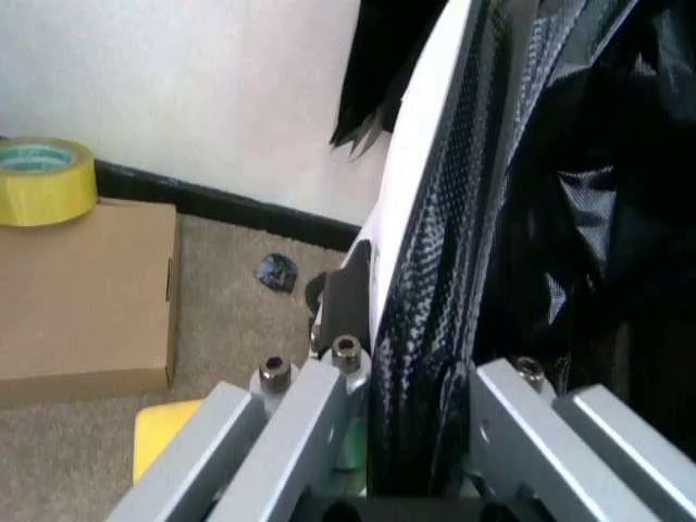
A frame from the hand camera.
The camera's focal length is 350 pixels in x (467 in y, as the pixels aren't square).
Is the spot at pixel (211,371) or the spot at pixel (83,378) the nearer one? The spot at pixel (83,378)
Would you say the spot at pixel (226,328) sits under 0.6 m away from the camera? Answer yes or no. Yes
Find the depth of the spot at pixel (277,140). Roughly 0.462 m
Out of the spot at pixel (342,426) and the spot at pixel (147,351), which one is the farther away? The spot at pixel (147,351)
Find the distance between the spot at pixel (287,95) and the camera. Roughly 0.424 m
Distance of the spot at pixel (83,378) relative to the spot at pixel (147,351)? Roughly 0.061 m
